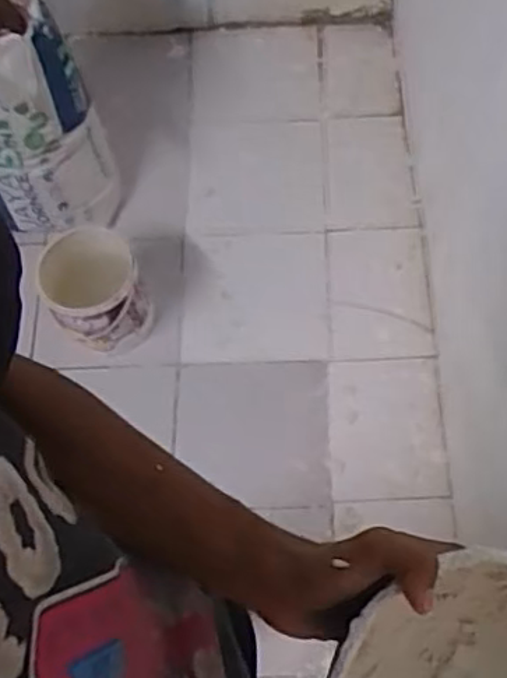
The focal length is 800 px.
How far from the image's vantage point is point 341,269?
1529 millimetres

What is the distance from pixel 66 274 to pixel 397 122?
2.388 feet

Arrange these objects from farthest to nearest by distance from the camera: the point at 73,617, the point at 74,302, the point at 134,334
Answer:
1. the point at 134,334
2. the point at 74,302
3. the point at 73,617

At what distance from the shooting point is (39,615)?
1.017 feet

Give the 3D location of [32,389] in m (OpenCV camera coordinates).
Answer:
(-0.130, 0.030, 0.480)

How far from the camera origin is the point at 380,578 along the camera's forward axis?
0.43 metres

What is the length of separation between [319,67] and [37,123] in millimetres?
625

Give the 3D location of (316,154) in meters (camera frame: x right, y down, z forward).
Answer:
(0.126, -0.363, 1.602)

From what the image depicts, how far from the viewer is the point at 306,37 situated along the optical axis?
1677 millimetres

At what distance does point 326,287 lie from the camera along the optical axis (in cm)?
152.6

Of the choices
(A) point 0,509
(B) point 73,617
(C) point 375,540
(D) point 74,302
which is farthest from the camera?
(D) point 74,302

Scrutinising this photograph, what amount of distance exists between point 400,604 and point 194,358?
1.04m

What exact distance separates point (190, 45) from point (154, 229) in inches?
18.02

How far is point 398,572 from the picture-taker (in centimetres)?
42.2

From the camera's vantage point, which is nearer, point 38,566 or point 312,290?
point 38,566

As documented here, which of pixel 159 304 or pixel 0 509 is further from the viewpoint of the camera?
pixel 159 304

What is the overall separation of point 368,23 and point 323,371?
2.407 feet

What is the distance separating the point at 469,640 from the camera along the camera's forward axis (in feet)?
1.58

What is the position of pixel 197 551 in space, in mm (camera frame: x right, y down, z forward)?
(-33, 124, 462)

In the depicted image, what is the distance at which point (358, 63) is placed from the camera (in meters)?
1.66

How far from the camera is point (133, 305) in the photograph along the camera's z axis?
1389mm

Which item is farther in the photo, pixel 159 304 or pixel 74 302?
pixel 159 304

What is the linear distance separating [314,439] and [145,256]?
0.47m
